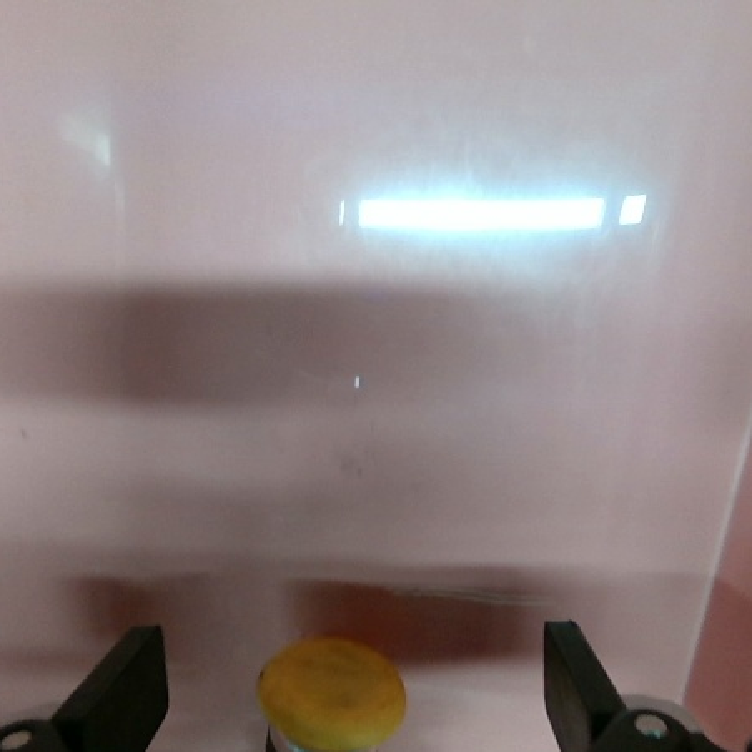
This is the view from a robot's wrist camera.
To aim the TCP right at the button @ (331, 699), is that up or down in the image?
Down
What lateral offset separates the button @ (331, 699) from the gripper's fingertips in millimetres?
Left: 6mm
